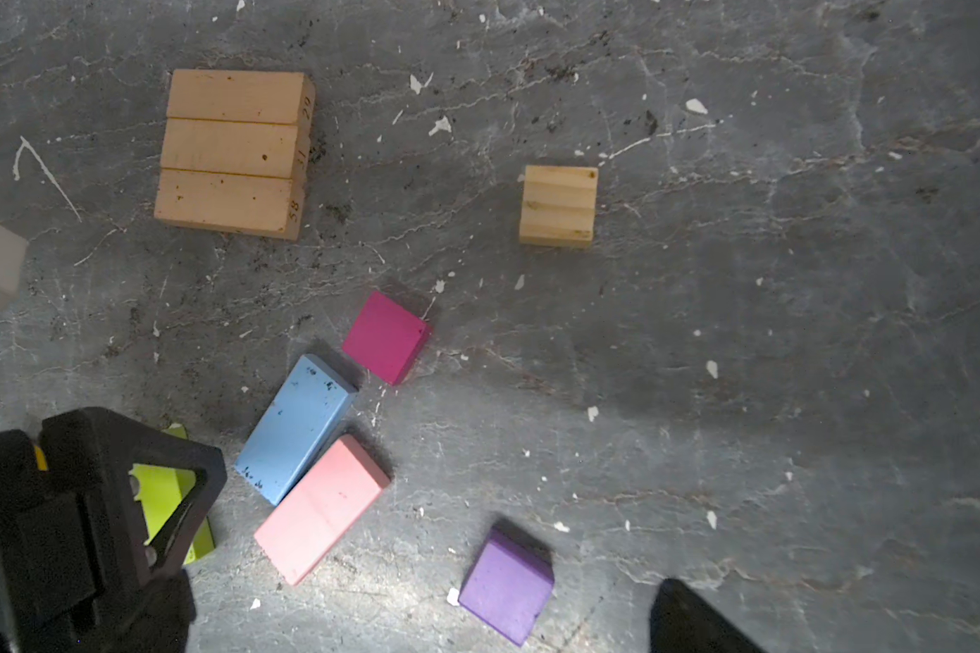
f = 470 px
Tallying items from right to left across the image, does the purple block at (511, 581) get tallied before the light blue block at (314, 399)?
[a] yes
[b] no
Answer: [a]
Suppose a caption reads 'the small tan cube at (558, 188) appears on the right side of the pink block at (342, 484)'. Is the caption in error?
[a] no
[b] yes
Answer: [a]
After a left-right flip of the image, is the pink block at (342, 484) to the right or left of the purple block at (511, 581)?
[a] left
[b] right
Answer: [b]
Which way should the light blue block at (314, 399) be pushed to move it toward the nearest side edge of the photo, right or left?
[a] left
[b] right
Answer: [a]
